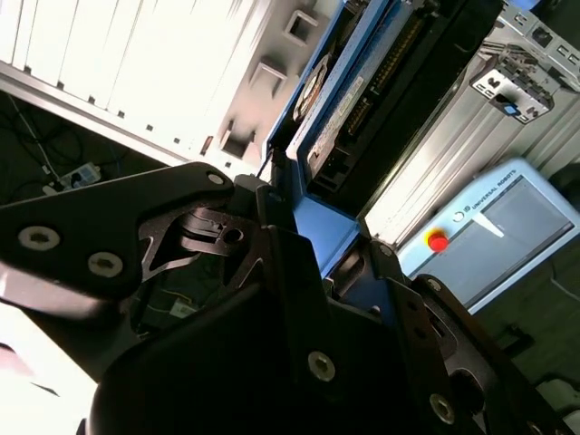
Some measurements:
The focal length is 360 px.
Judging by eye, the point at (552,132) is 21.2 inches from the camera.
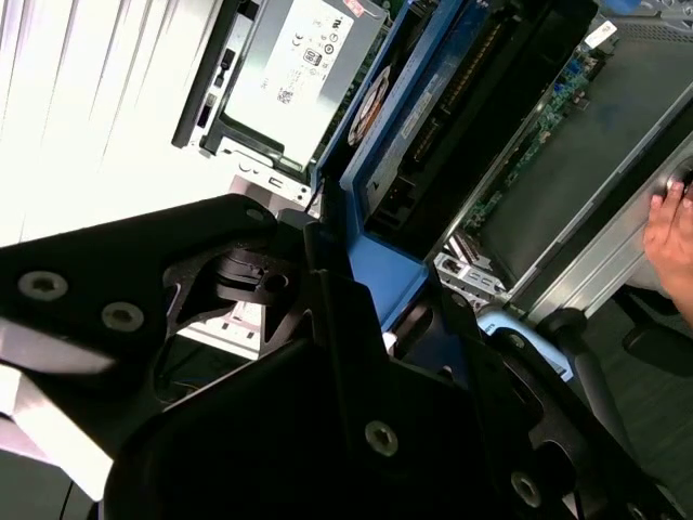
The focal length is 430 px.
Judging by eye, the point at (36,391) is 2.4 inches from the camera.
